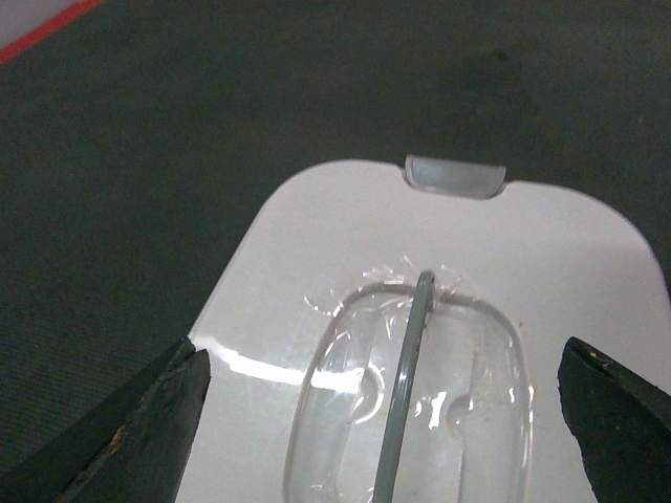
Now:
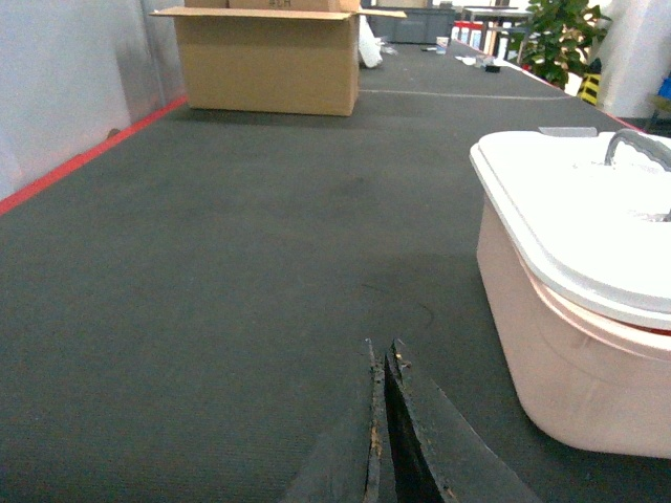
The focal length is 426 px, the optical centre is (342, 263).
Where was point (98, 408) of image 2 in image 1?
out of view
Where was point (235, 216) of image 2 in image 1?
[264, 126]
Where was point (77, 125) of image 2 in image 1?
out of view
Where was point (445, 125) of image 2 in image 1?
out of view
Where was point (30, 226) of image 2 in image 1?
out of view
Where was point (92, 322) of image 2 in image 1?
out of view
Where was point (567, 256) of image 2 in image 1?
out of view
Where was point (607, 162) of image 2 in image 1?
out of view
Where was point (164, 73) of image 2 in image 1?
out of view
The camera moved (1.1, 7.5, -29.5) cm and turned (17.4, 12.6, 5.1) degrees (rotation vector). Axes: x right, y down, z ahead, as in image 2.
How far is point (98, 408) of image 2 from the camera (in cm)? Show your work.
In image 1: out of view, so can't triangulate
Estimated depth ≈ 35.8 cm
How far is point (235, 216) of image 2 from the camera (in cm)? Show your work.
In image 1: (264, 126)
Lens distortion: small
With the camera's turn undone = (264, 126) rotated by (-17.4, -12.6, -5.1) degrees = (161, 267)
Shift in x = 161 − 235 = -74 px
Pixels from centre = 161 − 342 = -181 px
Depth = (focal length × move right − pixels from centre × move ahead) ÷ shift = (426 × 1.1 − (-181) × (-29.5)) ÷ (-74) = (468.6 − 5339.5) ÷ (-74) = -4870.9 ÷ (-74) = 65.8 cm
